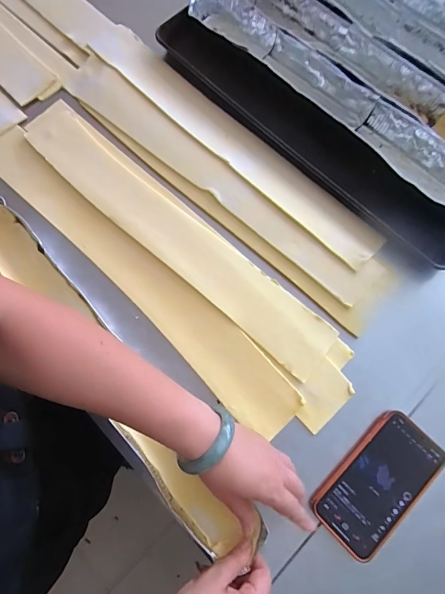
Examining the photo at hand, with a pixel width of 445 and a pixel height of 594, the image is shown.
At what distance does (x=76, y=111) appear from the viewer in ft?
1.914

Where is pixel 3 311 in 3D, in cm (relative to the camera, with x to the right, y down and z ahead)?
(-15.5, 1.1, 24.6)

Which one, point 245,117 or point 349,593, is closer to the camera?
point 349,593

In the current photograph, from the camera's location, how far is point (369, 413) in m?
0.465

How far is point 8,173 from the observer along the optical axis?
545 millimetres

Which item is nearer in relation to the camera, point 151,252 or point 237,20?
point 151,252

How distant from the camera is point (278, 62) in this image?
632 mm

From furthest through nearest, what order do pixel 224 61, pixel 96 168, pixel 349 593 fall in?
pixel 224 61
pixel 96 168
pixel 349 593

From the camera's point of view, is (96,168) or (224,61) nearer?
(96,168)

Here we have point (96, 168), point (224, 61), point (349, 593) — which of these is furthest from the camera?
point (224, 61)

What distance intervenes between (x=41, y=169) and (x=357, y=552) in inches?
26.11

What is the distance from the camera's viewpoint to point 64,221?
1.733 ft

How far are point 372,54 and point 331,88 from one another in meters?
0.086

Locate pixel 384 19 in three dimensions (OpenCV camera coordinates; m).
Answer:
(0.274, -0.471, 0.612)

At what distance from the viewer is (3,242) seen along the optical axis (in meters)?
0.518

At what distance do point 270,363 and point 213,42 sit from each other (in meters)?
0.528

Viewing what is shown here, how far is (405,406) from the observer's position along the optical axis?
1.524 ft

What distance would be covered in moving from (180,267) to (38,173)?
27.4cm

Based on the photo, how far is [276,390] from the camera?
45.6cm

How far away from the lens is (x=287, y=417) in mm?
450

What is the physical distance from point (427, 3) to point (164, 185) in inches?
22.54

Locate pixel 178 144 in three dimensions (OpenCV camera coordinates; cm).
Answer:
(-7.1, -24.5, 56.7)

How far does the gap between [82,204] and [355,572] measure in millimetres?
594
